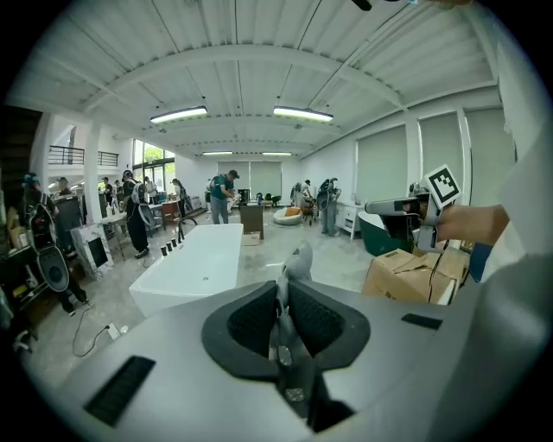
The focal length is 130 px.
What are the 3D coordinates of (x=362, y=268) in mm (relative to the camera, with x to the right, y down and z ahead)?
(1303, 775, 1746)

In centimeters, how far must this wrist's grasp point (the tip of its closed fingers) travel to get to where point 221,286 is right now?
80.2

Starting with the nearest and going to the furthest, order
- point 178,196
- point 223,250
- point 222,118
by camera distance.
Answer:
point 223,250 < point 222,118 < point 178,196

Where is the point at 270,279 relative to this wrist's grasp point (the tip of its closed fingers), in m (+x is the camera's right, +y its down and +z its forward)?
(-0.106, 0.752, 1.509)

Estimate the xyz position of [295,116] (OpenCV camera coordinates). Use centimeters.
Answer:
(44.1, -254.5, 277.5)

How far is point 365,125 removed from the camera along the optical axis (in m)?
2.498

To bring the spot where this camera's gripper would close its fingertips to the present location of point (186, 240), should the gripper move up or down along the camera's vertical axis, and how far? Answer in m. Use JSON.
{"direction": "down", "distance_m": 0.217}

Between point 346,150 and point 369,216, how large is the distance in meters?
2.328

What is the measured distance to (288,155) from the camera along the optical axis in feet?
17.612

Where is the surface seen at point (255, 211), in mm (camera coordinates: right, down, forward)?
(-486, -152, 2728)

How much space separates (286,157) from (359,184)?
131.97 inches

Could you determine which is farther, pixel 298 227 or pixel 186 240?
pixel 298 227

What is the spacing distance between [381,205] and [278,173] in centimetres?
578.8

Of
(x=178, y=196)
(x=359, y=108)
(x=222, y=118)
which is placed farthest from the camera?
(x=178, y=196)

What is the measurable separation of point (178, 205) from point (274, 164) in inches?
162.47

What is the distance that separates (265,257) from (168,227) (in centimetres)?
354.7

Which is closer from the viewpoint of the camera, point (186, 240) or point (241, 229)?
point (186, 240)

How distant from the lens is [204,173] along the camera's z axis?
16.904ft

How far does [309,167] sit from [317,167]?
0.607m

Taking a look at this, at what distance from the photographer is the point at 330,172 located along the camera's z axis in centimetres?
432.7

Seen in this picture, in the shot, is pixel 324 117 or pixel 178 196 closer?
pixel 324 117

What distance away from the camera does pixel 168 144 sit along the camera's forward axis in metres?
3.291

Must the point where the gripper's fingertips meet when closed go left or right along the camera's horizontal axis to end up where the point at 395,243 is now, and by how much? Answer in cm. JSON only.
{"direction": "right", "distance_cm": 174.8}

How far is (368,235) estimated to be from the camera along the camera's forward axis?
215.4 centimetres

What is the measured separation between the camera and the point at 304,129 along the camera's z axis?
3.515 meters

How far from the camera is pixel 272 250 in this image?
239.7 cm

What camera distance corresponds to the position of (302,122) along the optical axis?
2.851 m
